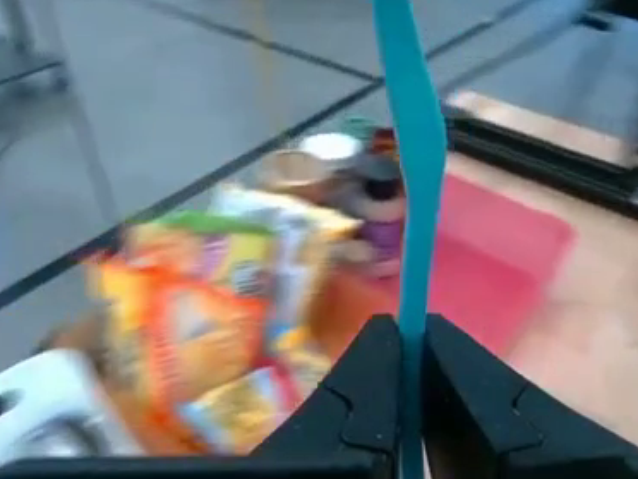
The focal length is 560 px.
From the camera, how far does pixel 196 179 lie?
220.7 cm

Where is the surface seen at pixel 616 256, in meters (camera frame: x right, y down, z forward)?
(0.312, 0.018, 0.563)

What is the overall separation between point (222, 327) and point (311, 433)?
0.954ft

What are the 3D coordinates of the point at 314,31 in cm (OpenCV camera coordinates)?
(-2.3, -130.8, 349.2)

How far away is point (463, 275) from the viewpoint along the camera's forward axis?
0.542m

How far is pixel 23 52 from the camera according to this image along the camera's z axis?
9.560 ft

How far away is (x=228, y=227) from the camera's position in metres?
0.415

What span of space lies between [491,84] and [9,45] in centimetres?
254.4

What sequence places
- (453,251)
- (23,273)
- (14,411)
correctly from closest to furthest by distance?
1. (14,411)
2. (453,251)
3. (23,273)

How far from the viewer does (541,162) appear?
676 mm

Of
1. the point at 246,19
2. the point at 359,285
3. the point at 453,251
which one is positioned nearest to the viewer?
the point at 359,285

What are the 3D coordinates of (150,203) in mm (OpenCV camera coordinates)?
(-618, -133, 2076)

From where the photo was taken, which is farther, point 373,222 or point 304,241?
point 373,222

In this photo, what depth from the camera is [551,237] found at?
20.04 inches

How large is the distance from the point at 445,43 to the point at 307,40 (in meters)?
0.834

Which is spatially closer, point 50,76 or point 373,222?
point 373,222

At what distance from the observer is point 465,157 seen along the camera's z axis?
708mm

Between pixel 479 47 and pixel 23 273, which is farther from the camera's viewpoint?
pixel 479 47

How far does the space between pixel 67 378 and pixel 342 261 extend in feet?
0.725

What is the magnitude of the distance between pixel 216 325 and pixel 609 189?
509 millimetres

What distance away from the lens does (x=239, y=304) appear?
0.342 meters

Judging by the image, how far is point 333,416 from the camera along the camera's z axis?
0.215ft

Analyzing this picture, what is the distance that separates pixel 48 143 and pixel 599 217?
2317mm
